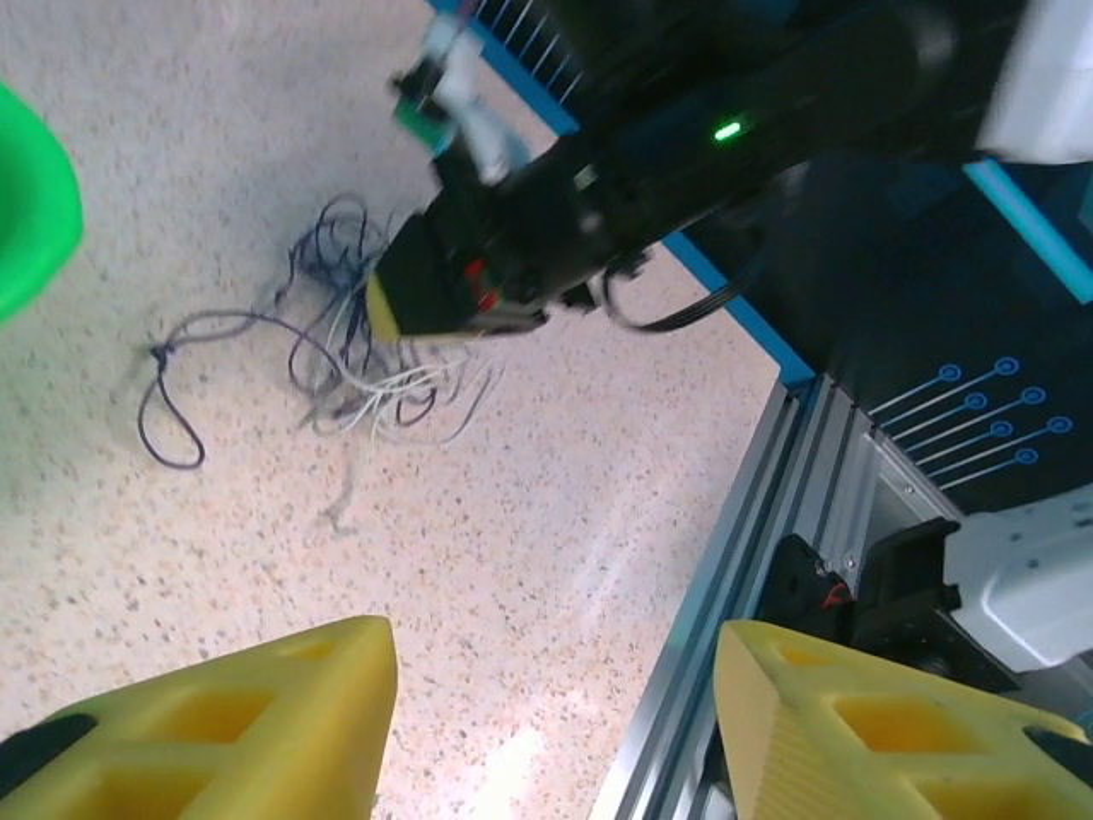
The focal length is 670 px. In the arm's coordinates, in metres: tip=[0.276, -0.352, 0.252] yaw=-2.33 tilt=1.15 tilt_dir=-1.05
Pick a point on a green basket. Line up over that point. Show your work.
Green basket: pixel (40, 188)
Where the gripper would land: (235, 775)
Error right in the image ≈ -0.124 m
Error up in the image ≈ 0.162 m
Image right, in the arm's axes = (cos(yaw), sin(yaw)) = (cos(-2.33), sin(-2.33)) = (-0.688, -0.725)
Image up, in the arm's axes = (-sin(yaw), cos(yaw)) = (0.725, -0.688)
Move = error right × image right + error up × image up = -0.124 × (-0.688, -0.725) + 0.162 × (0.725, -0.688) = (0.203, -0.022) m
Target = tip + move = (0.276, -0.352) + (0.203, -0.022) = (0.479, -0.374) m
Length of the move = √(0.203² + (-0.022)²) = 0.204 m
Lined up before moving (within 0.02 m)? 0.204 ≥ 0.02, so no
